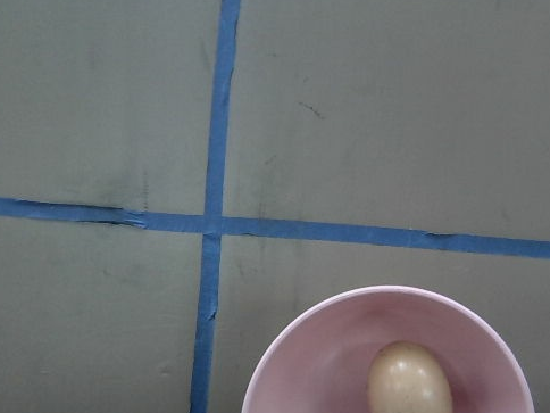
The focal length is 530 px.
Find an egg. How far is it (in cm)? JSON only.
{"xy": [407, 388], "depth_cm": 26.1}
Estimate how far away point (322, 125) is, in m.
0.301
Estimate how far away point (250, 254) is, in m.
0.297
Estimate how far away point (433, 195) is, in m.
0.300
